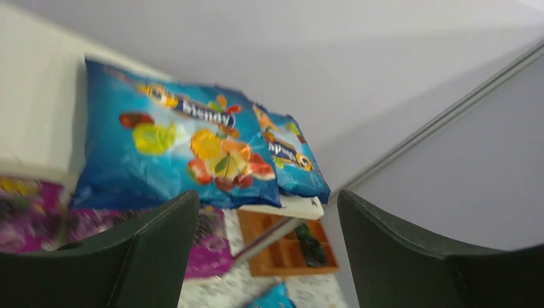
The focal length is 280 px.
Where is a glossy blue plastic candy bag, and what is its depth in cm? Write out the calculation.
Pixel: (174, 141)
Edges: (87, 134), (267, 151)
Size in the image = sqrt((267 - 87)^2 + (151 - 134)^2) = 181 px
Physical size: about 18.2 cm
Distance from the camera = focal length * physical size / size in the image = 280 * 18.2 / 181 = 28.2 cm
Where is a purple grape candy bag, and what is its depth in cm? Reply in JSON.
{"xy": [31, 213], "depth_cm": 38.3}
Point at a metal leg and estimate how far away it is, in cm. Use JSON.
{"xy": [282, 227], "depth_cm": 47.9}
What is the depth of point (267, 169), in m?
0.313
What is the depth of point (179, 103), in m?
0.309
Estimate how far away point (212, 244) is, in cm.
53.3
